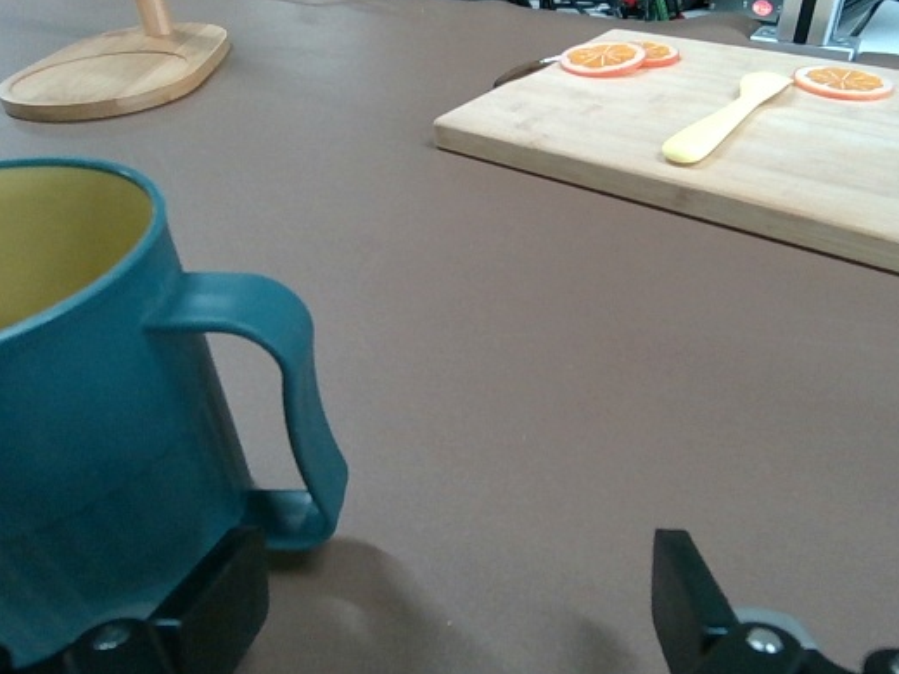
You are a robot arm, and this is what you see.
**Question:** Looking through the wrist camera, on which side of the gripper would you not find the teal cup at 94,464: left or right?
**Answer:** right

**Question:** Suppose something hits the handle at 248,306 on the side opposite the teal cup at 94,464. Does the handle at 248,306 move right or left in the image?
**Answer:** left

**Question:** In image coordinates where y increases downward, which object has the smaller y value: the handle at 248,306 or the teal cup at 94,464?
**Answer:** the handle

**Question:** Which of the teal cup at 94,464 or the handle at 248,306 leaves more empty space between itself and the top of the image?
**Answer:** the teal cup

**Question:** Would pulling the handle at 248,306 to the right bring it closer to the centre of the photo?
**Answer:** yes

